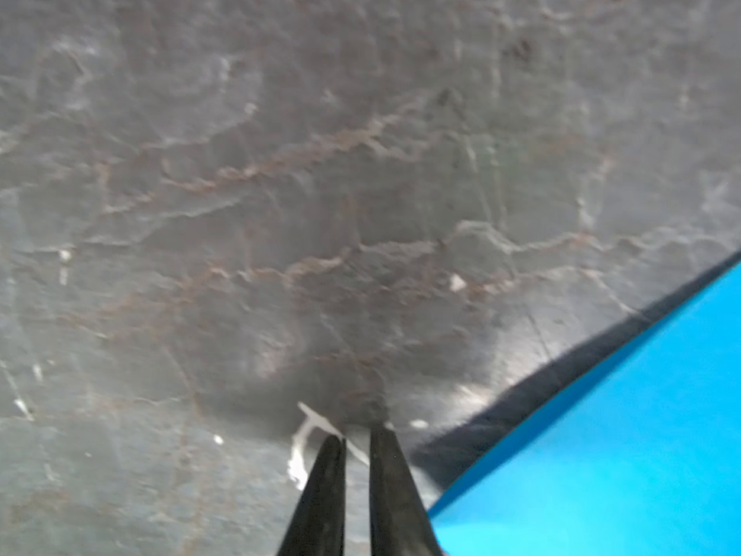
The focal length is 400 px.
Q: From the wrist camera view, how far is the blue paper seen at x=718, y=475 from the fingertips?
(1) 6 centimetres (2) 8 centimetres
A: 2
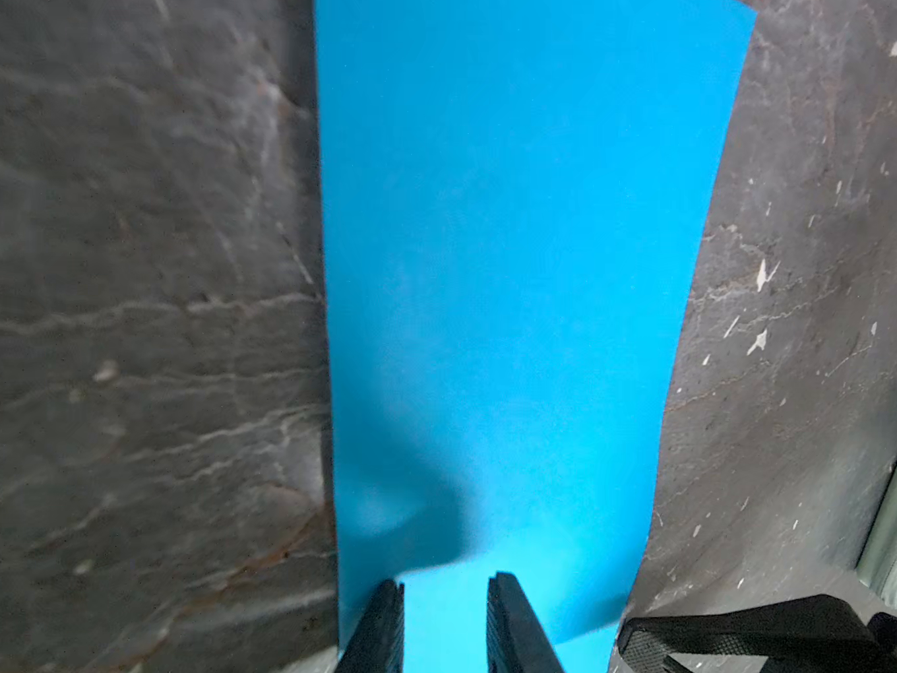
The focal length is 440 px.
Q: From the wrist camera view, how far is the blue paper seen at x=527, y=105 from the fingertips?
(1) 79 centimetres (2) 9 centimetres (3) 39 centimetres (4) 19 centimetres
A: 2
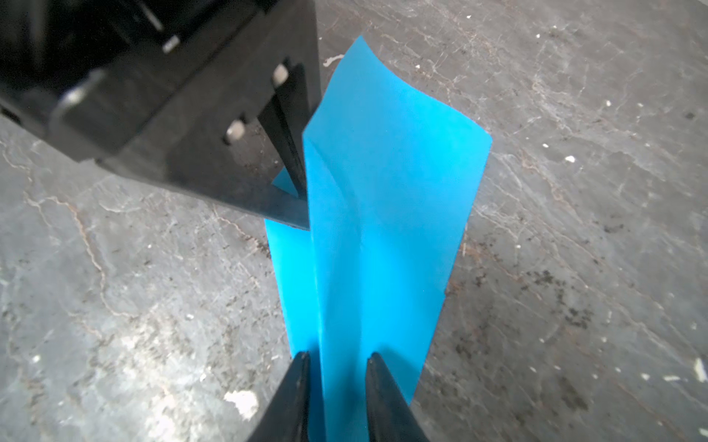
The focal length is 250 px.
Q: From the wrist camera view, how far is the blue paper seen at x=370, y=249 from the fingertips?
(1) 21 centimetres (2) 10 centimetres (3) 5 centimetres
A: 3
